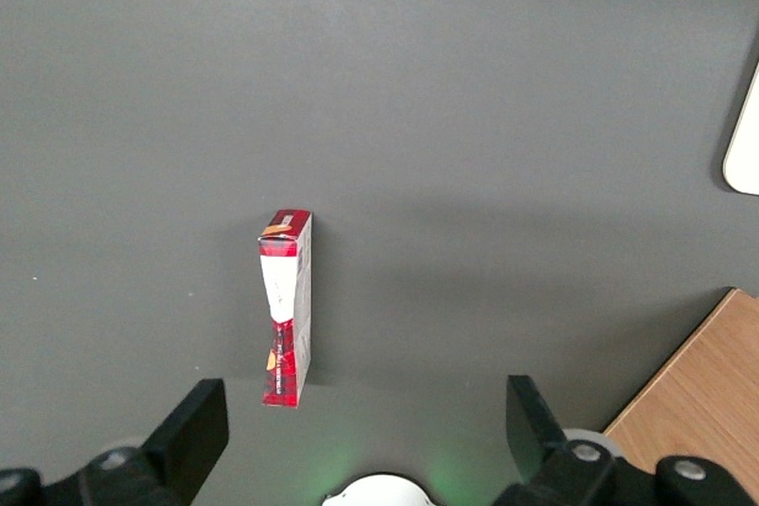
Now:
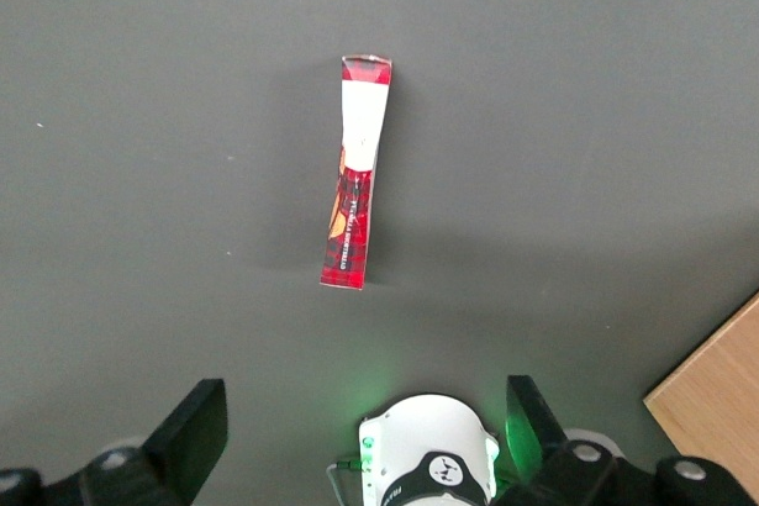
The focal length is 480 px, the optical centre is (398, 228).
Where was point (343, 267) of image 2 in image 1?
[279, 392]
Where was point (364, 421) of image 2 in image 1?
[326, 498]
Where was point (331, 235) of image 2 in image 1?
[267, 367]
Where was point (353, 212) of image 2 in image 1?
[280, 353]
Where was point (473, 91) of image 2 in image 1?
[383, 230]
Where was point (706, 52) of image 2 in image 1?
[576, 187]
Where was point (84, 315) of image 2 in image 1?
[80, 422]
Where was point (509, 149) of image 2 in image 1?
[420, 273]
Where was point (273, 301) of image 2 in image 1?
[237, 403]
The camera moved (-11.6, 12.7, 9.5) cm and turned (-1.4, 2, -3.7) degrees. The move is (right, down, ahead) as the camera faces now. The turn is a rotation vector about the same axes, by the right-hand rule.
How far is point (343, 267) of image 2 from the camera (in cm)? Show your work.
Same point in image 1: (279, 392)
Lens distortion: small
With the camera's turn undone = (279, 392) rotated by (1.4, -2, 3.7) degrees = (252, 372)
Disparity in y = 372 − 267 = 105 px
Pixels from centre = 372 − 228 = 144 px
Depth = (focal length × move down − pixels from centre × move ahead) ÷ disparity = (480 × 12.7 − 144 × 9.5) ÷ 105 = (6096 − 1368) ÷ 105 = 4728 ÷ 105 = 45.0 cm
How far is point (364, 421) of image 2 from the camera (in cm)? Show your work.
Same point in image 1: (326, 498)
Lens distortion: small
With the camera's turn undone = (326, 498) rotated by (1.4, -2, 3.7) degrees = (293, 479)
Disparity in x = 293 − 364 = -71 px
Pixels from centre = 293 − 398 = -105 px
Depth = (focal length × move right − pixels from centre × move ahead) ÷ disparity = (480 × (-11.6) − (-105) × 9.5) ÷ (-71) = (-5568 − (-997.5)) ÷ (-71) = -4570.5 ÷ (-71) = 64.4 cm
